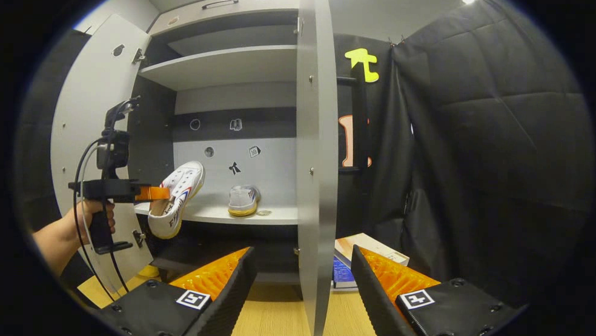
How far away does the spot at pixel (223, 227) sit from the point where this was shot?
70.4 cm
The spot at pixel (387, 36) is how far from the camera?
89.0 cm
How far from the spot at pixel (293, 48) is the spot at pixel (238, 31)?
25.9 cm
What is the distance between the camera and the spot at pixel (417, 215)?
84.0 cm
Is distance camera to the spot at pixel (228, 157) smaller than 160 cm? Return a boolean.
true
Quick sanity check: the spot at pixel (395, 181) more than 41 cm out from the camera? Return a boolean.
true
